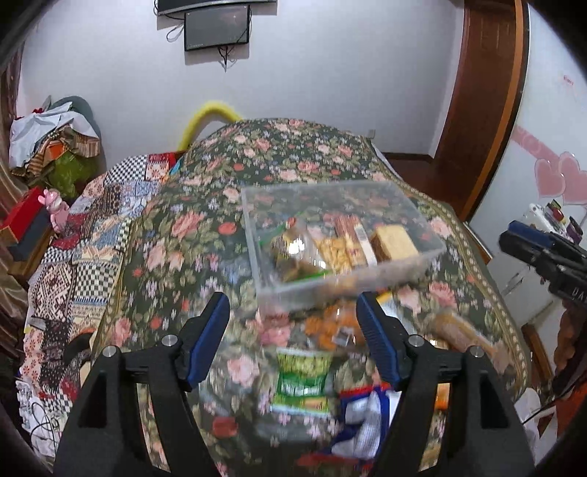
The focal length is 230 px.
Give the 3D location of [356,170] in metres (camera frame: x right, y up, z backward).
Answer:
(0.183, 0.196, -0.622)

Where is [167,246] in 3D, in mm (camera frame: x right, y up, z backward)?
(-206, -15, -325)

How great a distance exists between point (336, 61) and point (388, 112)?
26.79 inches

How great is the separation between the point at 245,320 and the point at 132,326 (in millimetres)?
191

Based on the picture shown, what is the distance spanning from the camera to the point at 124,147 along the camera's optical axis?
118.8 centimetres

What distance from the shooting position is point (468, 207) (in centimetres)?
112.1

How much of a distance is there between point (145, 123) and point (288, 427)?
5.593ft

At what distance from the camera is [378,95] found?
1496 mm

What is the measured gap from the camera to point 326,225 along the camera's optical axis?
1.213 feet

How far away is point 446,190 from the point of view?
1755mm

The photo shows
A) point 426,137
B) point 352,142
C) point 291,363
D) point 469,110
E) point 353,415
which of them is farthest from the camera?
point 426,137

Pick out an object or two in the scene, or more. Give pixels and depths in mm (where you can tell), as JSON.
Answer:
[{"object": "green-trimmed bag", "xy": [289, 252], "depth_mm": 258}, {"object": "clear plastic box", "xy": [414, 262]}, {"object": "orange snack bag", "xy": [330, 326], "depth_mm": 214}, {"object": "patchwork quilt", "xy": [87, 241]}, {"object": "wooden door", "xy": [484, 91]}, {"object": "green packet", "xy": [302, 382], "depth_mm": 188}]

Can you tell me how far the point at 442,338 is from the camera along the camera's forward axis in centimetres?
22.6

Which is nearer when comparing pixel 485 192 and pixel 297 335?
pixel 297 335

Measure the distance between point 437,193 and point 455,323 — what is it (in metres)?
1.896

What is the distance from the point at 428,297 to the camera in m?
0.289

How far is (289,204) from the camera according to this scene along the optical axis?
1.094 feet

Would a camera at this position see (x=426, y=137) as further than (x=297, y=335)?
Yes
